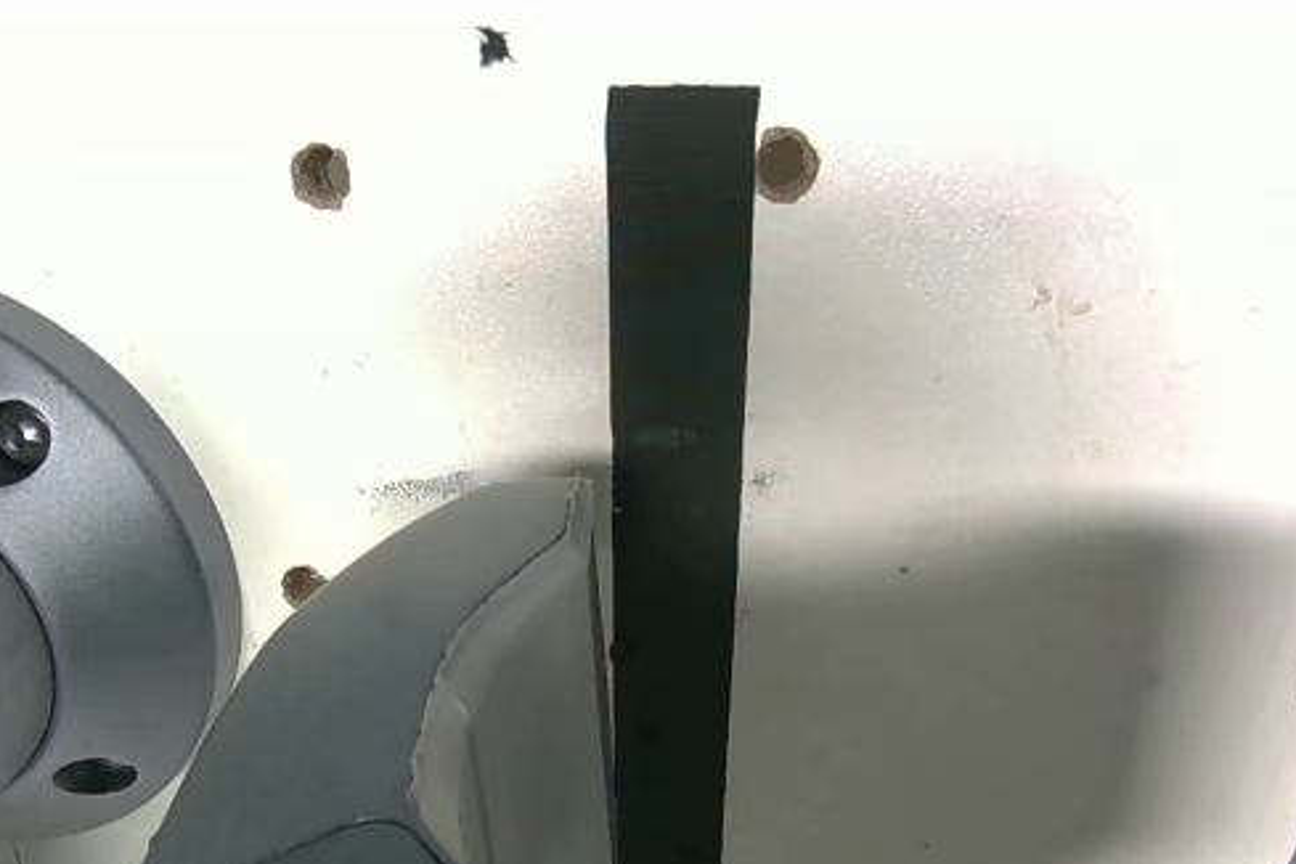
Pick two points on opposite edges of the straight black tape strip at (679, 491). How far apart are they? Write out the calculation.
Actual span ≈ 2.0 cm
Edge pixels: (613, 491), (740, 491)
Span in pixels = 740 − 613 = 127 px
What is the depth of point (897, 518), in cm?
15.9
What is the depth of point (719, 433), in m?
0.156
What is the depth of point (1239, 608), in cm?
16.0
